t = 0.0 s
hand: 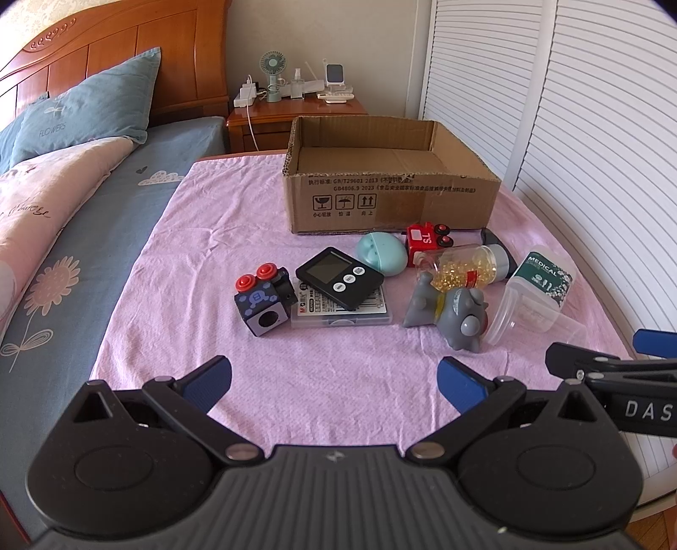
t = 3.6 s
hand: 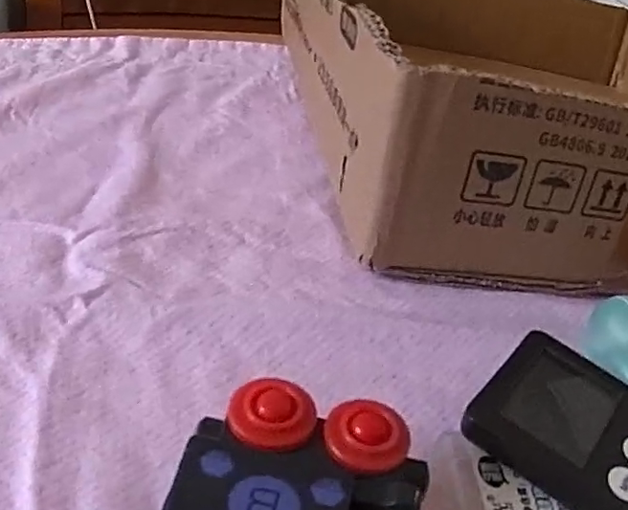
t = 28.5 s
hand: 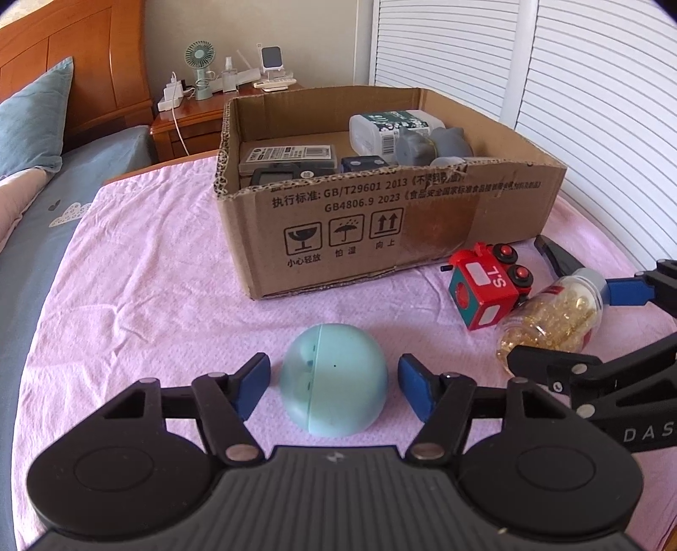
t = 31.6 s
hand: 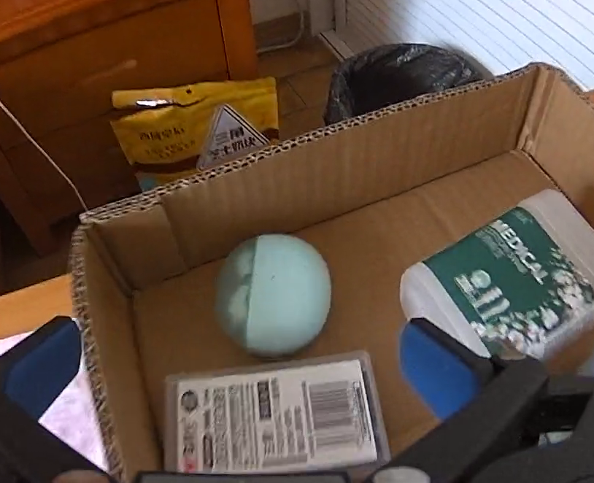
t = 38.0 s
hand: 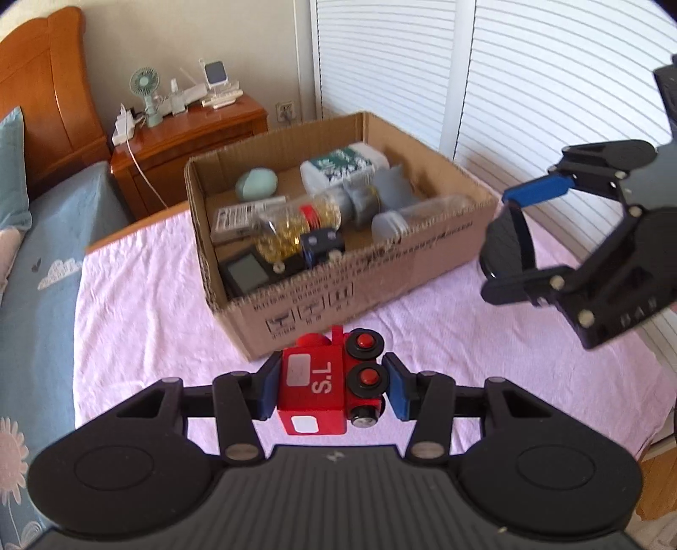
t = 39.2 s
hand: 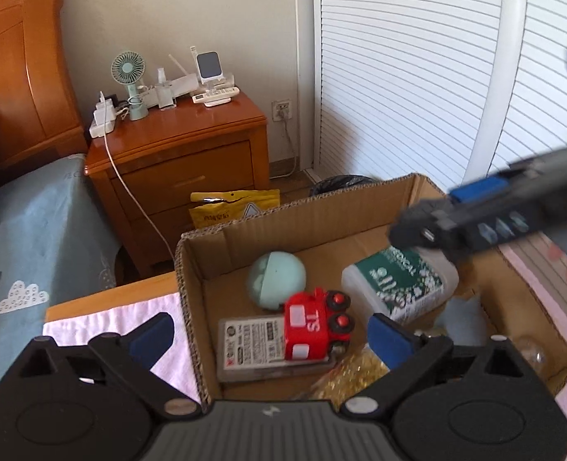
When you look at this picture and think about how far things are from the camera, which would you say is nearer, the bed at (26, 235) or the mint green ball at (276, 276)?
The mint green ball
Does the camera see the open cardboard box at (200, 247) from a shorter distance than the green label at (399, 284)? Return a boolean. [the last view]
False
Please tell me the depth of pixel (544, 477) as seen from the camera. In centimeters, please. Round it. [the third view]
4 cm
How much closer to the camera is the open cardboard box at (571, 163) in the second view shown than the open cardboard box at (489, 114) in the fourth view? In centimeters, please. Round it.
4 cm
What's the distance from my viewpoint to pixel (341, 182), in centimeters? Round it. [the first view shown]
31 cm
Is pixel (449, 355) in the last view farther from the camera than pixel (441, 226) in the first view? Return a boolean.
False
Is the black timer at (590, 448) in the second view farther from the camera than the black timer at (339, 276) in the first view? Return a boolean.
False
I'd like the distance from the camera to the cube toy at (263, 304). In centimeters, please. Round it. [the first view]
25 cm
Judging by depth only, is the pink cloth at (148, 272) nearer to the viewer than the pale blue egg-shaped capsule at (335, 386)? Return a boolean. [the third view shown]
False
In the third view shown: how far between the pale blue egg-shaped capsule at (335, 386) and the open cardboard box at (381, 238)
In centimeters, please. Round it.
9 cm
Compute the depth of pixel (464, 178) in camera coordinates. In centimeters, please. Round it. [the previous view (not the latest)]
28 cm
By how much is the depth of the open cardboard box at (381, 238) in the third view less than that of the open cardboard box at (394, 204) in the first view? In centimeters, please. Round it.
15 cm
